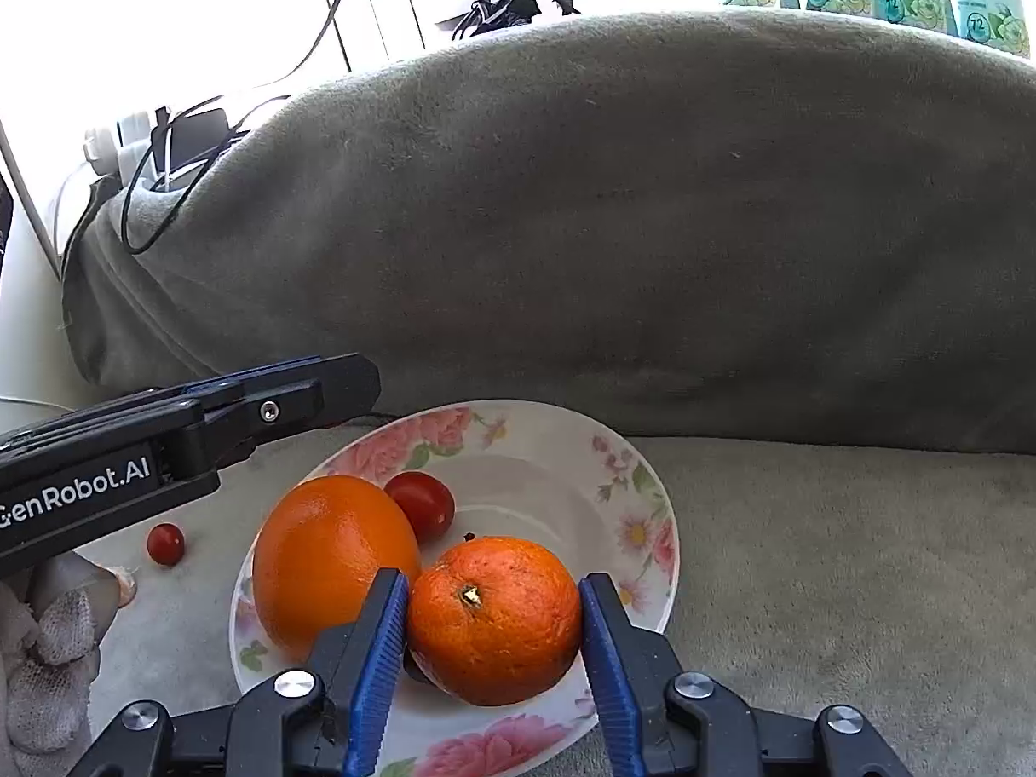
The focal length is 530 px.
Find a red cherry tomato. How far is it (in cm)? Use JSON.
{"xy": [429, 508], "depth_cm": 22.0}
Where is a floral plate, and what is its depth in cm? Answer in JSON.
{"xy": [543, 473], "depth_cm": 22.9}
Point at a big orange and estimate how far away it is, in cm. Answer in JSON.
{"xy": [320, 550], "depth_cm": 16.5}
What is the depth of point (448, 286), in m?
0.228
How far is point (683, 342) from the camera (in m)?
0.217
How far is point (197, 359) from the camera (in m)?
0.340
